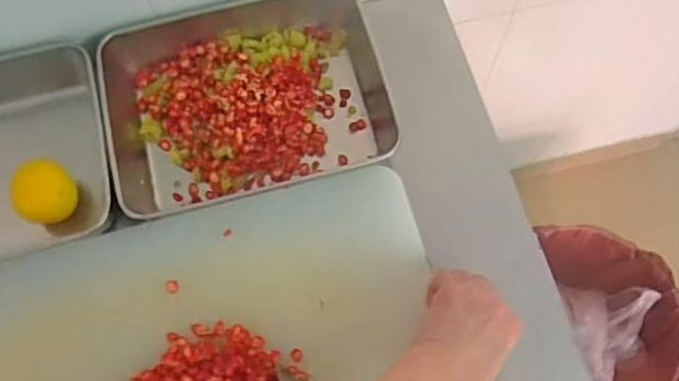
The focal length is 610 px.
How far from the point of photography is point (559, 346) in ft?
1.733

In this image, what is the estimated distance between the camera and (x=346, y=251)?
21.54 inches

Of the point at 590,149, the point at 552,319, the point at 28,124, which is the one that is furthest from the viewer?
the point at 590,149

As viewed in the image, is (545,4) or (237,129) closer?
(237,129)

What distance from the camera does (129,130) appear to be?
1.983 feet

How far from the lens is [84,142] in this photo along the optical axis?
60.4 cm

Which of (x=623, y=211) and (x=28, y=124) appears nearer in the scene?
(x=28, y=124)

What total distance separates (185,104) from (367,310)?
26.3 centimetres

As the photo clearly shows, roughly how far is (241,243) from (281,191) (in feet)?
0.193

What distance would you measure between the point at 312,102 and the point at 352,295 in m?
0.199

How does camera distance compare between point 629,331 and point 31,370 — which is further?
point 629,331

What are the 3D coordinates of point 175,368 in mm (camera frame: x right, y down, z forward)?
(-134, 146, 504)

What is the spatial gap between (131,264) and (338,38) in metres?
0.303

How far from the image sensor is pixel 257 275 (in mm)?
548

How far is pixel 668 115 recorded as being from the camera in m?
1.217

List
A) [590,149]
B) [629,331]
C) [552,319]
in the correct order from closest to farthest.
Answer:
[552,319]
[629,331]
[590,149]

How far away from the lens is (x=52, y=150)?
60.6 centimetres

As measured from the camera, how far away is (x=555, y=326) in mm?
533

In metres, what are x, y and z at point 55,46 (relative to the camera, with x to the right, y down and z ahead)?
(-0.270, -0.137, 0.588)

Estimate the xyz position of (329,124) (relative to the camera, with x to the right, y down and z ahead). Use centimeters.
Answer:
(-1.0, -6.5, 61.3)

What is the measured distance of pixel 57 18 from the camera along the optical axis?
0.582 m

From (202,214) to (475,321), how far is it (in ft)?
0.855

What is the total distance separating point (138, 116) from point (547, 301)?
427mm
